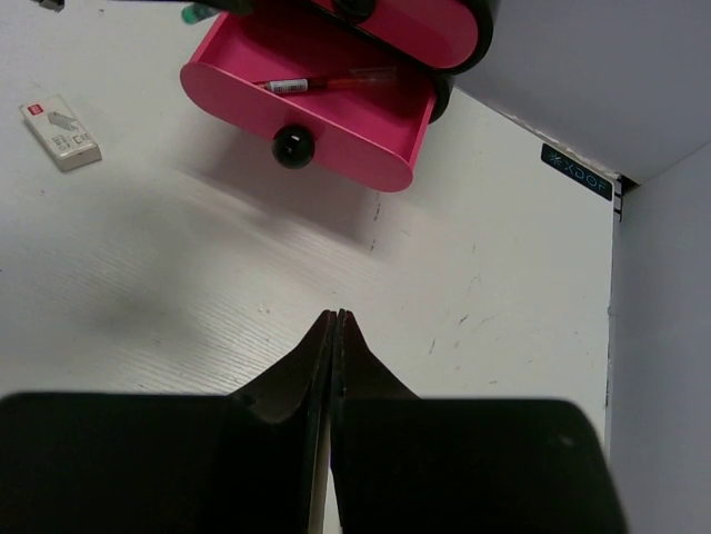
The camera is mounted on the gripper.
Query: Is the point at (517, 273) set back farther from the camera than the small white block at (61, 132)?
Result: yep
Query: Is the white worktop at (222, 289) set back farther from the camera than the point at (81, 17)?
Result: nope
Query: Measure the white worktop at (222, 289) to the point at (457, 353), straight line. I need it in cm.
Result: Around 20.6 cm, point to point.
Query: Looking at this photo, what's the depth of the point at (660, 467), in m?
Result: Depth: 0.385 m.
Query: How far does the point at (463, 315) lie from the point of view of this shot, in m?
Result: It's about 0.401 m away.
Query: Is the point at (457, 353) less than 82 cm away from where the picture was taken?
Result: yep
